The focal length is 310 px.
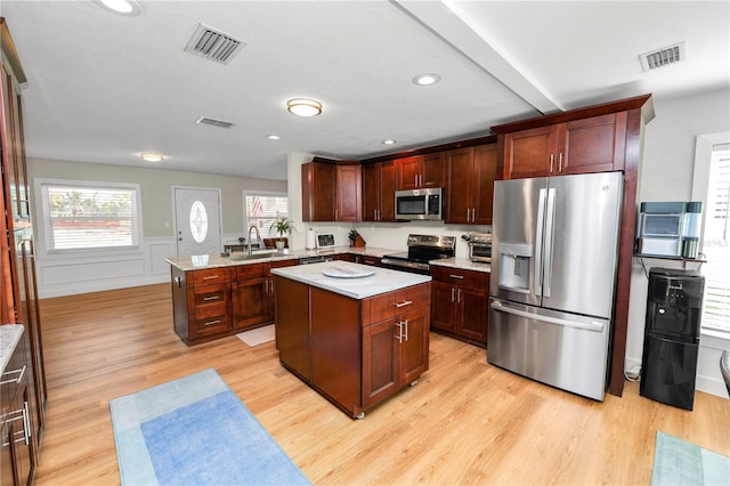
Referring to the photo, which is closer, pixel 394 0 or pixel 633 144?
pixel 394 0

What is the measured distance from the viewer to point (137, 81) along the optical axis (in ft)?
7.47

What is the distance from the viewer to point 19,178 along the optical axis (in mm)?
1912

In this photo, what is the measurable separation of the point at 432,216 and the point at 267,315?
247cm

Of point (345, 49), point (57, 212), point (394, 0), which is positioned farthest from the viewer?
point (57, 212)

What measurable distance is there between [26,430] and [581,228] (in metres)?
3.52

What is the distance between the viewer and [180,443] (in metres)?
1.92

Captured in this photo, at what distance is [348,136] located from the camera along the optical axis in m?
3.88

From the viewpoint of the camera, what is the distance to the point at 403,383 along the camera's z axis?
240cm

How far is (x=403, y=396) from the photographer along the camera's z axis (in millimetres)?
2445

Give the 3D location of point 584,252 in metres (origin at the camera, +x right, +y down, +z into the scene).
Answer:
(1.67, 0.07, 2.38)

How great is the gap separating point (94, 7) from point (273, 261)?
2.83m

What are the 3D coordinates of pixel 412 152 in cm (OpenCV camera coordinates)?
(65, -124, 427)

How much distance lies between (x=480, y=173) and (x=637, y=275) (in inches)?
68.4

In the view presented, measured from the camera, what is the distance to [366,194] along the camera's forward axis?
5008 mm

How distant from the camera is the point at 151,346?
336cm

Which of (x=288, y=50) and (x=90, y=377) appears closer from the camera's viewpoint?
(x=288, y=50)

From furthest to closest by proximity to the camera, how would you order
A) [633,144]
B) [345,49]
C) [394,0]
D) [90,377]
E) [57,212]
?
[57,212], [90,377], [633,144], [345,49], [394,0]

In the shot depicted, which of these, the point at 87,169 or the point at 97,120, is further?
the point at 87,169

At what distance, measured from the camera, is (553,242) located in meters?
2.49

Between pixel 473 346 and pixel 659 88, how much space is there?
2719 mm

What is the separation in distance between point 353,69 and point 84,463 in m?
2.88

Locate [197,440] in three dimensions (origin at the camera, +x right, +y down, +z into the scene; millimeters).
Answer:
(-1039, 1230, 1940)
